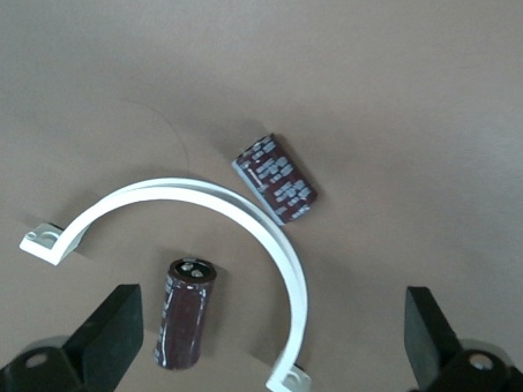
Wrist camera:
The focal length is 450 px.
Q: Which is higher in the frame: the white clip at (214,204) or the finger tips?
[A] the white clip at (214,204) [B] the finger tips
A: A
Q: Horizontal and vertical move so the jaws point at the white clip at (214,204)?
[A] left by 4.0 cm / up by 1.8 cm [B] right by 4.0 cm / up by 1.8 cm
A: A
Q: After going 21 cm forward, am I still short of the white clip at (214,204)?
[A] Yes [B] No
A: B
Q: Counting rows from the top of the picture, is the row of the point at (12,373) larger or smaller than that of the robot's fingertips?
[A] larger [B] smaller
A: A
